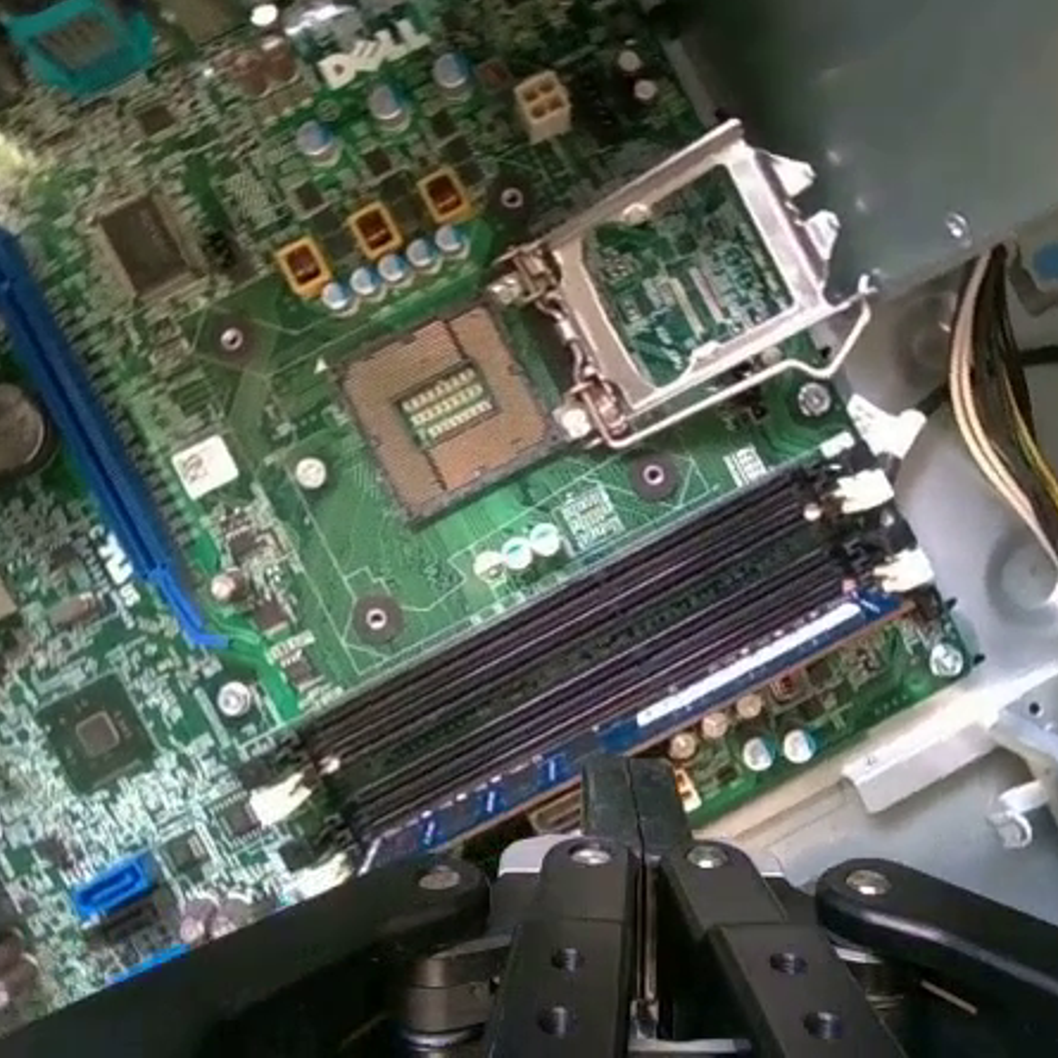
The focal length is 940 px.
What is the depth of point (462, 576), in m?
0.23
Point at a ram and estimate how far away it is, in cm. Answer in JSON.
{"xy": [754, 671], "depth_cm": 19.6}
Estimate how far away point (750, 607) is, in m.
0.22
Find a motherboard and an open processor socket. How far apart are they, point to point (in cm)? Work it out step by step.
Motherboard: pixel (155, 633), depth ≈ 22.4 cm
Open processor socket: pixel (438, 405), depth ≈ 22.5 cm
Gap in the image plane ≈ 8.7 cm
Depth gap = 22.5 − 22.4 = 0.1 cm
Distance = √(gap in the image plane² + depth gap²) = √(8.7² + 0.1²) = 8.7 cm
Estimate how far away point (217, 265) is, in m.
0.21
